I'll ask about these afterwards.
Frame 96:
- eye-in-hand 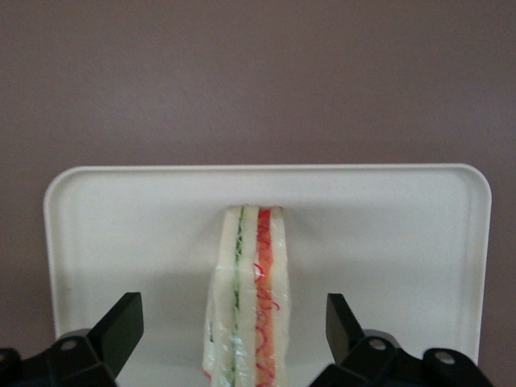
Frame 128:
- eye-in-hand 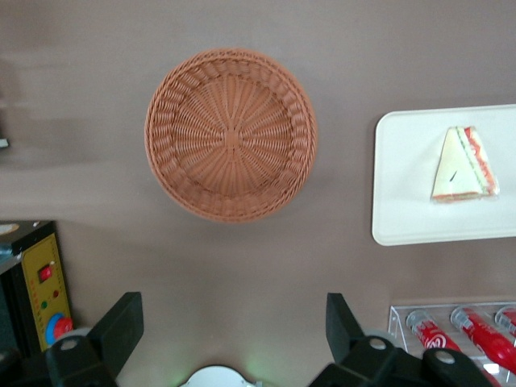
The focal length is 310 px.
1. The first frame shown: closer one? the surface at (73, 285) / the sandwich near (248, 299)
sandwich near (248, 299)
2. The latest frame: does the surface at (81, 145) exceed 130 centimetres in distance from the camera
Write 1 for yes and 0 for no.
0
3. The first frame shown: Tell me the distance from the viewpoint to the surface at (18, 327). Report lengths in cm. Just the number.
26.7
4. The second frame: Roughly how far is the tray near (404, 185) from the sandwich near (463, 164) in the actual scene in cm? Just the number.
12.0
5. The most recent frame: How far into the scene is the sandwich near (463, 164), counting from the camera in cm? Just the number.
60.4
